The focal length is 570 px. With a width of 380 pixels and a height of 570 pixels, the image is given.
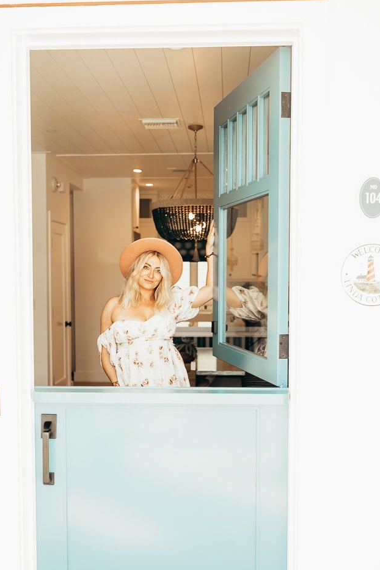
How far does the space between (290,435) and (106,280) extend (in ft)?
18.3

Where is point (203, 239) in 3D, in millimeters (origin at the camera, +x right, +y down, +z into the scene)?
(105, -360, 4594)

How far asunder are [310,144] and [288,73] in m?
0.32

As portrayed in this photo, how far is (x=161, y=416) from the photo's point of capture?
2.13 metres

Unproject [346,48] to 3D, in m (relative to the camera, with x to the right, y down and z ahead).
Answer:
(0.52, -0.79, 1.96)

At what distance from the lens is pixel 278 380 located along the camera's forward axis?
6.91 ft

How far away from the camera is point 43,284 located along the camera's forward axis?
6.17 metres

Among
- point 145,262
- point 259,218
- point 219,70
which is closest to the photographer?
point 259,218

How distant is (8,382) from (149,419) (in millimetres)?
535

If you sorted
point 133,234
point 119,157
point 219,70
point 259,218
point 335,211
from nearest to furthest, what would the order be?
point 335,211 → point 259,218 → point 219,70 → point 119,157 → point 133,234

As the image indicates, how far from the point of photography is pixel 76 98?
408 cm

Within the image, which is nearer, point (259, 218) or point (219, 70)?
point (259, 218)

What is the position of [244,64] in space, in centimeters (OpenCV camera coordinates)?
(31, -128, 339)

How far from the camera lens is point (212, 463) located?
2122 mm

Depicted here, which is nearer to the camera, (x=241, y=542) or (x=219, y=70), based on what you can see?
(x=241, y=542)

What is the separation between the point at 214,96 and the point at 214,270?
5.65 feet

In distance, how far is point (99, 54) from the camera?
3.23 m

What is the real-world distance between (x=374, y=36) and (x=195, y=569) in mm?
1998

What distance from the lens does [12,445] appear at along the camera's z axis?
6.60 feet

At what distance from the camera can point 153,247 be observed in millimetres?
2999

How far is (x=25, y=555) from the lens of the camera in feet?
6.69

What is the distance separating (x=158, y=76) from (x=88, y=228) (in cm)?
396

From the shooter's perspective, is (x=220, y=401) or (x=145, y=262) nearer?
(x=220, y=401)
